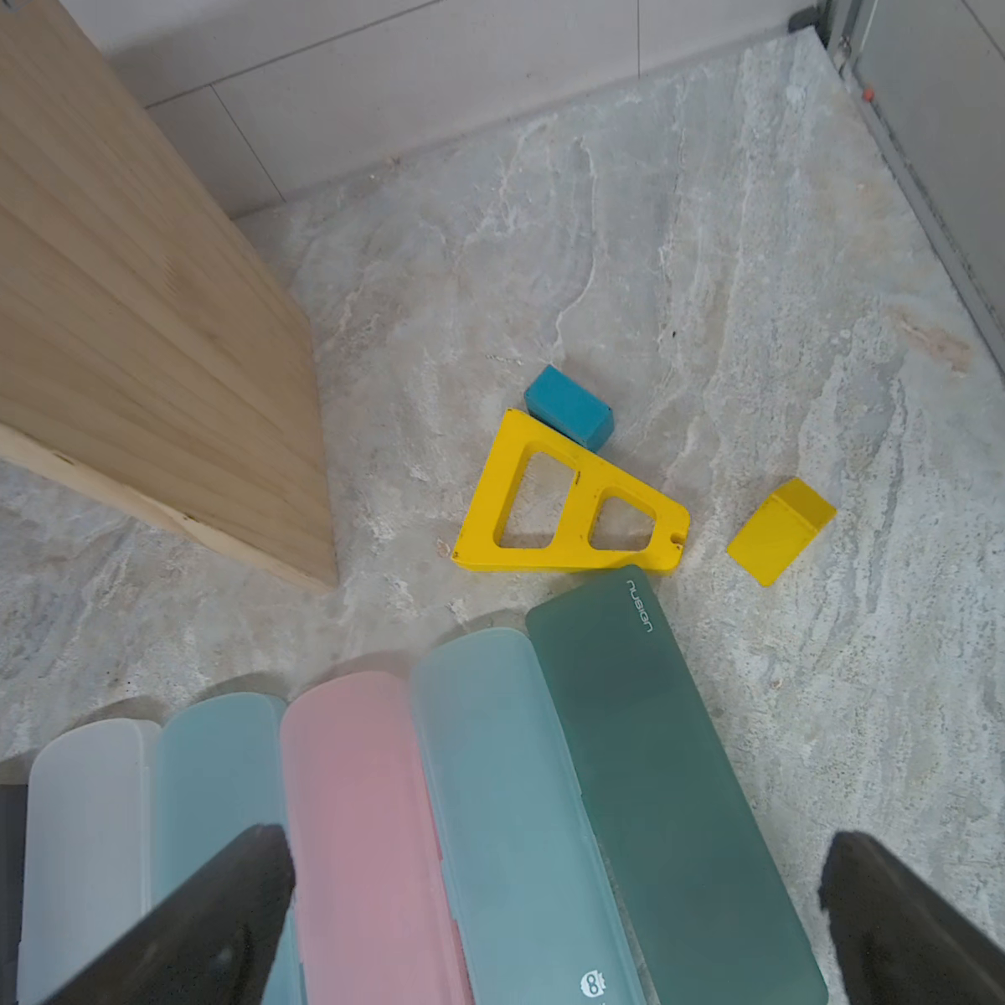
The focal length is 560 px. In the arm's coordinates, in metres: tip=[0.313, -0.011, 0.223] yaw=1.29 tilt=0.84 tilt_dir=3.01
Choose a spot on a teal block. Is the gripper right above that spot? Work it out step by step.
Teal block: at (568, 404)
Spot straight below the gripper: (623, 793)
Gap right in the image ≈ -0.025 m
Gap up in the image ≈ 0.197 m
Image right, in the arm's axes = (cos(yaw), sin(yaw)) = (cos(1.29), sin(1.29)) = (0.277, 0.961)
Image up, in the arm's axes = (-sin(yaw), cos(yaw)) = (-0.961, 0.277)
Move = gap right × image right + gap up × image up = -0.025 × (0.277, 0.961) + 0.197 × (-0.961, 0.277) = (-0.196, 0.031) m
New position = tip + move = (0.313, -0.011) + (-0.196, 0.031) = (0.117, 0.020) m
Length of the move = √((-0.196)² + 0.031²) = 0.198 m
Lined up (within 0.02 m)? 0.198 ≥ 0.02, so no
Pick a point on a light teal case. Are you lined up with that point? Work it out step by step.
Light teal case: at (513, 784)
Spot straight below the gripper: (623, 793)
Gap right in the image ≈ -0.056 m
Gap up in the image ≈ 0.003 m
Image right, in the arm's axes = (cos(yaw), sin(yaw)) = (cos(1.29), sin(1.29)) = (0.277, 0.961)
Image up, in the arm's axes = (-sin(yaw), cos(yaw)) = (-0.961, 0.277)
Move = gap right × image right + gap up × image up = -0.056 × (0.277, 0.961) + 0.003 × (-0.961, 0.277) = (-0.018, -0.053) m
New position = tip + move = (0.313, -0.011) + (-0.018, -0.053) = (0.295, -0.064) m
Length of the move = √((-0.018)² + (-0.053)²) = 0.056 m
Lined up (within 0.02 m)? 0.056 ≥ 0.02, so no
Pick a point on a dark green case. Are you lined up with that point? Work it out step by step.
Dark green case: at (651, 784)
Spot straight below the gripper: (623, 793)
Gap right in the image ≈ 0.013 m
Gap up in the image ≈ 0.004 m
Image right, in the arm's axes = (cos(yaw), sin(yaw)) = (cos(1.29), sin(1.29)) = (0.277, 0.961)
Image up, in the arm's axes = (-sin(yaw), cos(yaw)) = (-0.961, 0.277)
Move = gap right × image right + gap up × image up = 0.013 × (0.277, 0.961) + 0.004 × (-0.961, 0.277) = (0.000, 0.014) m
New position = tip + move = (0.313, -0.011) + (0.000, 0.014) = (0.313, 0.003) m
Length of the move = √(0.000² + 0.014²) = 0.014 m
Lined up (within 0.02 m)? 0.014 < 0.02, so yes
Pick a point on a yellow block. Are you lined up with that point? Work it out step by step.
Yellow block: at (781, 528)
Spot straight below the gripper: (623, 793)
Gap right in the image ≈ 0.088 m
Gap up in the image ≈ 0.121 m
Image right, in the arm's axes = (cos(yaw), sin(yaw)) = (cos(1.29), sin(1.29)) = (0.277, 0.961)
Image up, in the arm's axes = (-sin(yaw), cos(yaw)) = (-0.961, 0.277)
Move = gap right × image right + gap up × image up = 0.088 × (0.277, 0.961) + 0.121 × (-0.961, 0.277) = (-0.092, 0.118) m
New position = tip + move = (0.313, -0.011) + (-0.092, 0.118) = (0.221, 0.107) m
Length of the move = √((-0.092)² + 0.118²) = 0.150 m
Lined up (within 0.02 m)? 0.150 ≥ 0.02, so no
